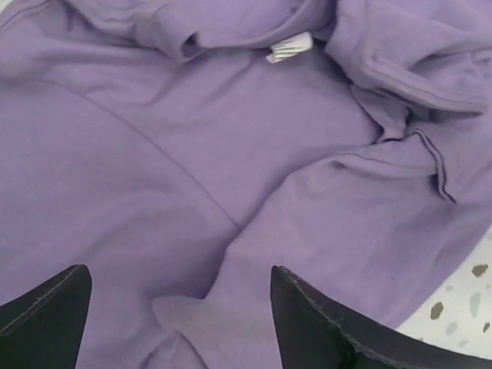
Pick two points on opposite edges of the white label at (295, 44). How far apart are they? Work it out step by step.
Actual span: about 2.9 cm
Edges: (266, 57), (311, 38)
Span in pixels = sqrt((311 - 266)^2 + (57 - 38)^2) = 49 px
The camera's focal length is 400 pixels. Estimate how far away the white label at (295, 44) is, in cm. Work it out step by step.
Distance = focal length * actual span / span in pixels = 400 * 2.9 / 49 = 23.7 cm
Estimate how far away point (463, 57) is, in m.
0.253
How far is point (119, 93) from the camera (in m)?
0.234
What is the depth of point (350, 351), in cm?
7.5
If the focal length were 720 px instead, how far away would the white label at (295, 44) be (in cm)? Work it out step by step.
Distance = focal length * actual span / span in pixels = 720 * 2.9 / 49 = 42.6 cm
